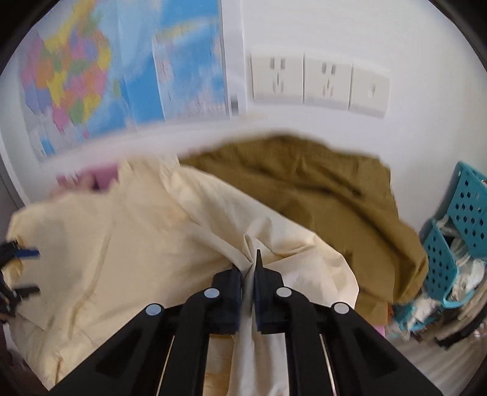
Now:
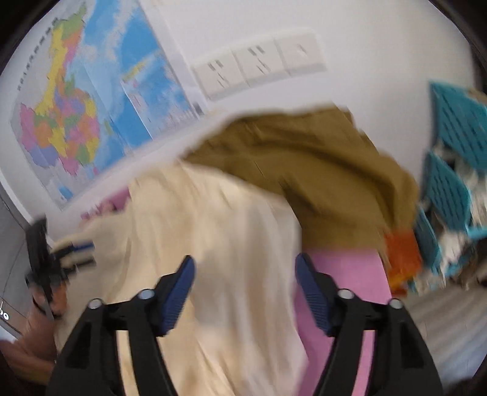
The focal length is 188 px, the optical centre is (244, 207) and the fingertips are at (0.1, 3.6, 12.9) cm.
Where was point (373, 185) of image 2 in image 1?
[397, 259]
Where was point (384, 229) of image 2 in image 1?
[389, 303]
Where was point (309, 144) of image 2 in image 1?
[348, 195]
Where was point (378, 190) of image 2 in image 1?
[399, 265]
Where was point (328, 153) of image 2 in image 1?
[366, 211]
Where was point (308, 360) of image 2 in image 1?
out of view
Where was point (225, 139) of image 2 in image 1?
[260, 156]
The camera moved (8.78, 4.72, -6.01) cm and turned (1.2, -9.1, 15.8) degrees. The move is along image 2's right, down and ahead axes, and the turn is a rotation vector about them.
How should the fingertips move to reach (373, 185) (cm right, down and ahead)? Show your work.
Same point in image 1: (397, 259)
Lens distortion: too large to triangulate
Depth by eye ≈ 21.8 cm
Right of the camera ≈ 18.2 cm
Down from the camera ≈ -3.2 cm
Offset = (right, down, depth) - fingertips = (18.2, -3.2, 21.8) - (0.1, 3.6, 12.9) = (18.1, -6.8, 8.9) cm
Would the fingertips close on that exact spot? no
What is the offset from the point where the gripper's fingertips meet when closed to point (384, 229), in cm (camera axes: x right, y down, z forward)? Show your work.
Same point in image 1: (389, 303)
Lens distortion: too large to triangulate
Depth by eye ≈ 20.2 cm
Right of the camera ≈ 19.1 cm
Down from the camera ≈ 2.9 cm
Offset = (right, down, depth) - fingertips = (19.1, 2.9, 20.2) - (0.1, 3.6, 12.9) = (19.0, -0.7, 7.3) cm
Would the fingertips close on that exact spot? no
